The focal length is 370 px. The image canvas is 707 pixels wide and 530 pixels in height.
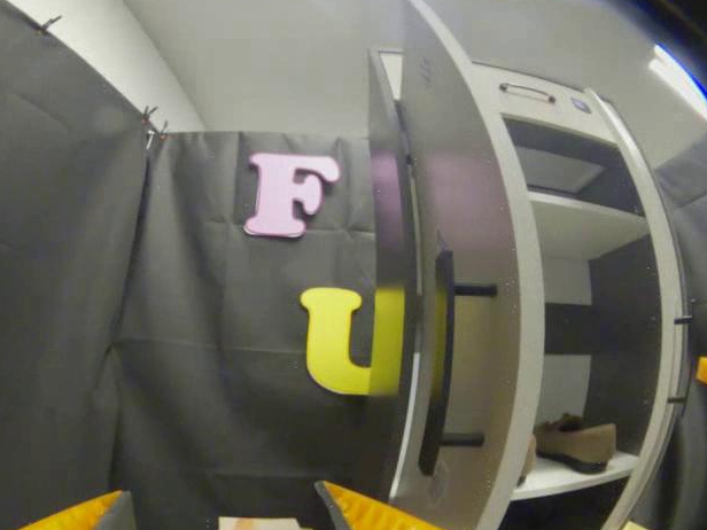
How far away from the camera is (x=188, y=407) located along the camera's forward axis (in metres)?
0.917

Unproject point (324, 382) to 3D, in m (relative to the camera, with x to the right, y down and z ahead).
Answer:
(-0.071, 0.379, 1.008)

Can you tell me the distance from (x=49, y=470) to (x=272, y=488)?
665 millimetres

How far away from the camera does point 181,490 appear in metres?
0.832

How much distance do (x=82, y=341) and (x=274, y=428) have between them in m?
0.640

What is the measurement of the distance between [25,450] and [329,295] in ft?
3.255

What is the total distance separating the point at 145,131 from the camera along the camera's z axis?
1.171 m

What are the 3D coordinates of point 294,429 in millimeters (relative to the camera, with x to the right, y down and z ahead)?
(-145, 542, 967)

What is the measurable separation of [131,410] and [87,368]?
0.682 ft

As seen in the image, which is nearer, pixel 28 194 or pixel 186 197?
pixel 28 194

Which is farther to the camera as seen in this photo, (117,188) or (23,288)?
(117,188)

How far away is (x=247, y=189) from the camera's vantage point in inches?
45.93

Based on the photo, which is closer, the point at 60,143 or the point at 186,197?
the point at 60,143

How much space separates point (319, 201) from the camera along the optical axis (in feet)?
4.014

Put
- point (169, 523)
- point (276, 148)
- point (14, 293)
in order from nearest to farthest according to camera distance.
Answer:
point (14, 293)
point (169, 523)
point (276, 148)

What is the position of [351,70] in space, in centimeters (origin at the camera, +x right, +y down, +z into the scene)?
(12.7, -152.6, 226.6)

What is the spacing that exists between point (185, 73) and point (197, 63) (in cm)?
15.3

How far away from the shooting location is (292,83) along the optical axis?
2.389 metres

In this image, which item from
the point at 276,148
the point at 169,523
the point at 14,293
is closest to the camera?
the point at 14,293

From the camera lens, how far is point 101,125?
0.910 meters

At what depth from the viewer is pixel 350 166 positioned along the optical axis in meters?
1.270

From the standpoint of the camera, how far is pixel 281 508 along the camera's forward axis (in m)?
0.882

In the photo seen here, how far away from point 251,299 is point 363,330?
35.2cm
